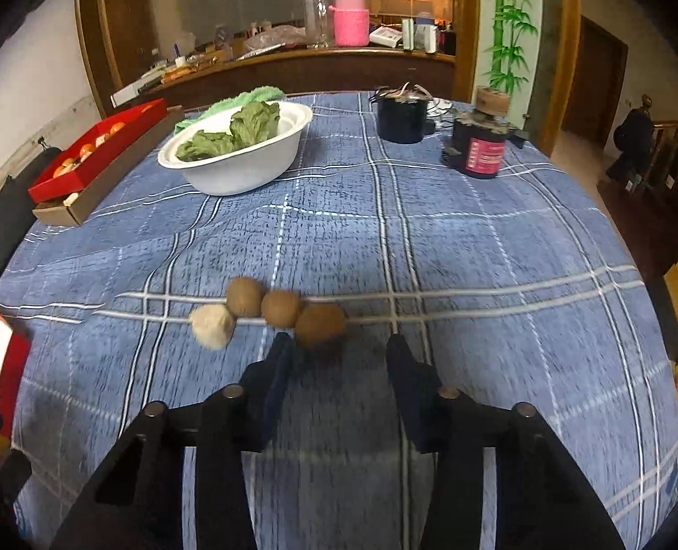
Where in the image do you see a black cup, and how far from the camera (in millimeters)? x=401, y=118, 253 mm
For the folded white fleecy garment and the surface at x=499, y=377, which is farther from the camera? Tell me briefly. This image doesn't seem to have a folded white fleecy garment in it.
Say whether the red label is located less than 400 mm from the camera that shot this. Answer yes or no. Yes.
